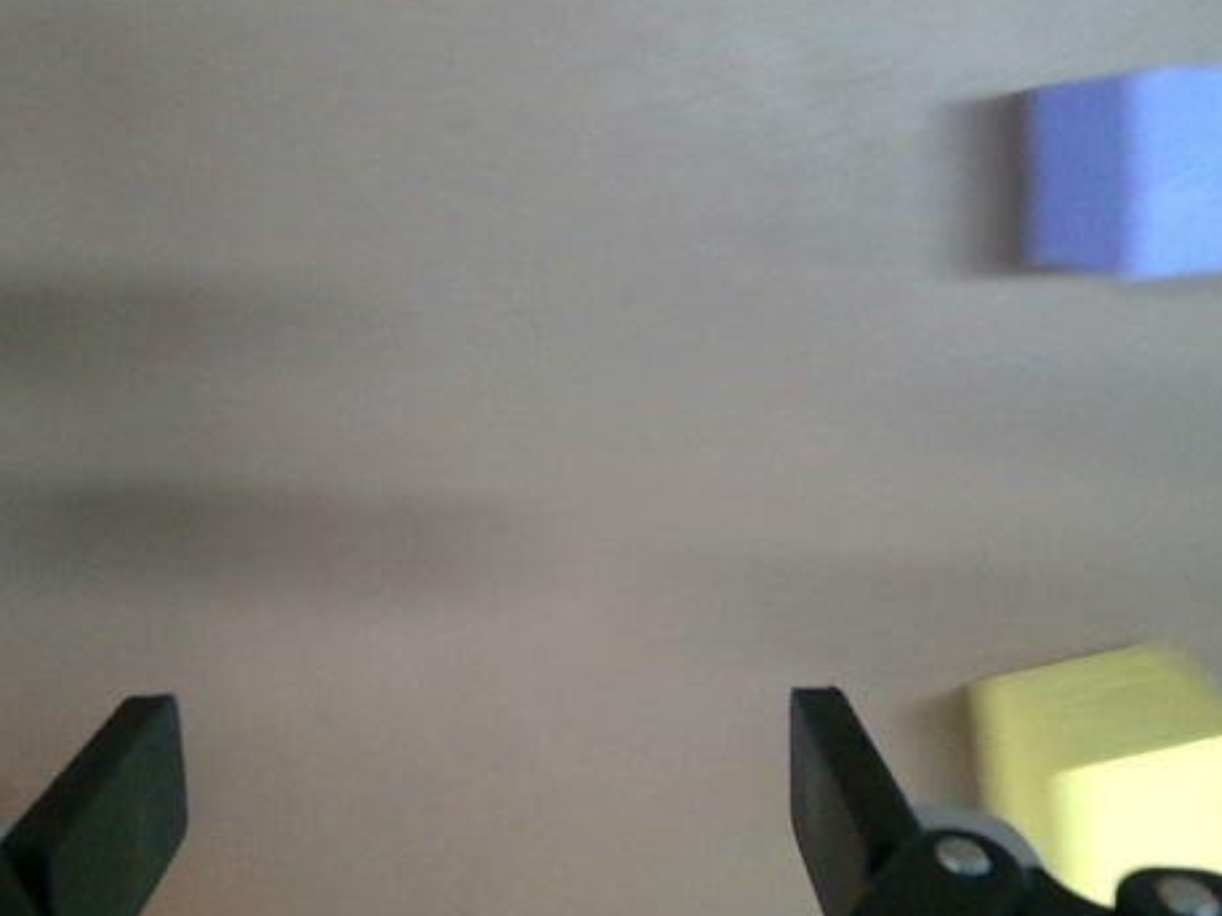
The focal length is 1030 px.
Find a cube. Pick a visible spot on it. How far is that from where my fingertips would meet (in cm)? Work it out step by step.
Where the fingertips would meet: pixel (490, 704), depth ≈ 16.4 cm
Cube: pixel (1170, 171), depth ≈ 29.3 cm
Forward = object depth − fingertip depth = 29.3 − 16.4 = 12.9 cm
Right of the fingertips ≈ 18.6 cm
Down from the fingertips ≈ -10.5 cm
Distance = √(forward² + right² + down²) = √(12.9² + 18.6² + (-10.5)²) = 25.0 cm
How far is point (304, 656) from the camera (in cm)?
35.8
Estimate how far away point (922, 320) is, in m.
0.353
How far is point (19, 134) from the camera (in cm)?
32.7
